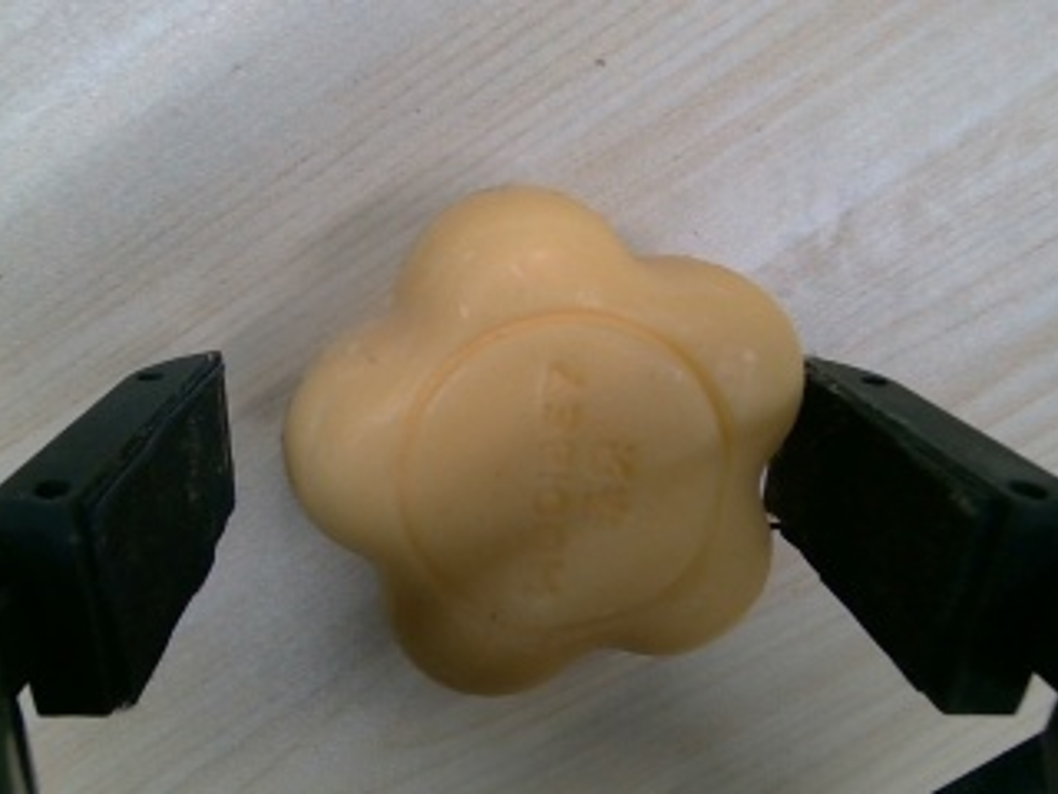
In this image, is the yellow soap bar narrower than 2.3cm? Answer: no
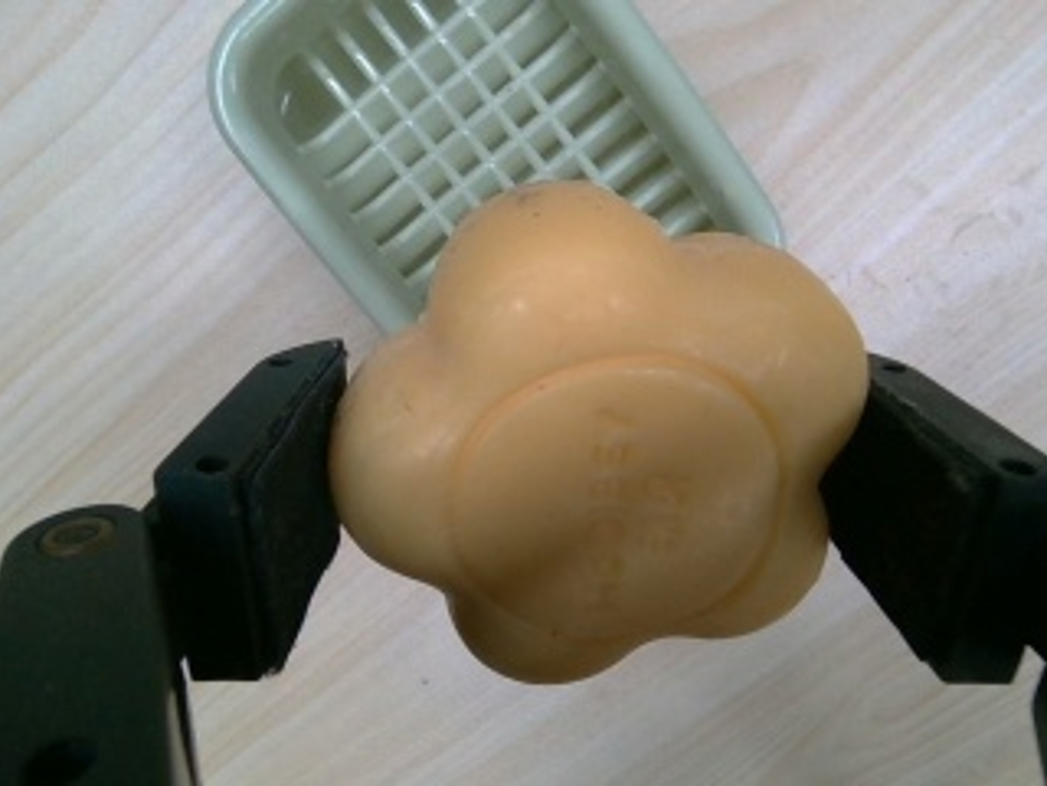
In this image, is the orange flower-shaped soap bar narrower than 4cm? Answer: no
